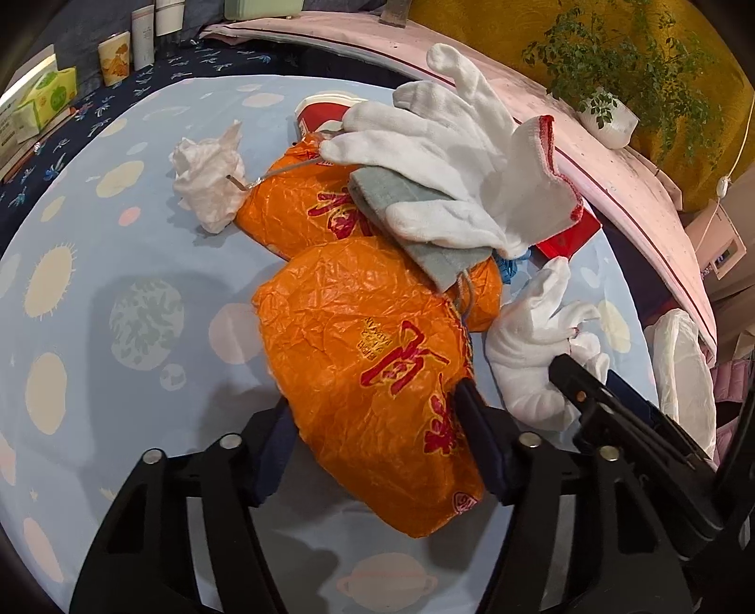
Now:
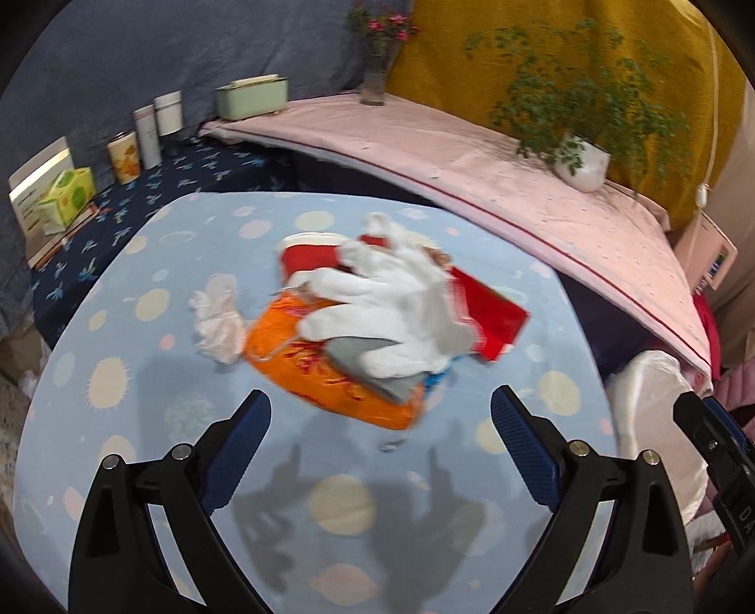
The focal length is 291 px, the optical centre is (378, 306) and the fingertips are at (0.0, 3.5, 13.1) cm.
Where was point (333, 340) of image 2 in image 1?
[368, 170]
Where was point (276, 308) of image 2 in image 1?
[294, 155]
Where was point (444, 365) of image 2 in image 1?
[517, 251]
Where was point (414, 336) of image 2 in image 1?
[478, 203]
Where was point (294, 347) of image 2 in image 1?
[311, 202]
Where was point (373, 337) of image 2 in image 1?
[424, 185]
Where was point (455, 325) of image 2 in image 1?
[546, 182]
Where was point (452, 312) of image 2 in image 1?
[545, 161]
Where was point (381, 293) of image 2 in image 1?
[441, 138]
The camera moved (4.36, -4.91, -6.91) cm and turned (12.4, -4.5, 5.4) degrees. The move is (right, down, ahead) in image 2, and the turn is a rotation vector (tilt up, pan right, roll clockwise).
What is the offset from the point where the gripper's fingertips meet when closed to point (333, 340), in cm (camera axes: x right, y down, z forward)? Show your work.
In image 1: (368, 170)
Lens distortion: small
Without the rotation = (368, 170) rotated by (-12.4, 4.5, -5.4) degrees = (382, 241)
Parallax in y = 241 − 340 = -99 px
Pixels from centre = 241 − 306 = -65 px
Depth = (focal length × move down − pixels from centre × move ahead) ÷ parallax = (291 × (-4.91) − (-65) × (-6.91)) ÷ (-99) = (-1428.81 − 449.15) ÷ (-99) = -1877.96 ÷ (-99) = 19.0 cm
Right of the camera = (x − centre x) × depth ÷ focal length = (333 − 378) × 19.0 ÷ 291 = -2.9 cm
Down from the camera = (y − centre y) × depth ÷ focal length = (340 − 306) × 19.0 ÷ 291 = 2.2 cm
From the fingertips = (right, down, depth) − fingertips = (-2.9, 2.2, 19.0) − (0.0, 3.5, 13.1) = (-2.9, -1.3, 5.9) cm
Would the fingertips close on that exact spot? no
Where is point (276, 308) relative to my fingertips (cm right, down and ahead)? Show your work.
In image 1: (294, 155)
Lens distortion: too large to triangulate
Depth by eye ≈ 23.2 cm
Right of the camera ≈ -8.5 cm
Down from the camera ≈ 0.2 cm
From the fingertips = (right, down, depth) − fingertips = (-8.5, 0.2, 23.2) − (0.0, 3.5, 13.1) = (-8.5, -3.3, 10.1) cm
Would the fingertips close on that exact spot? no
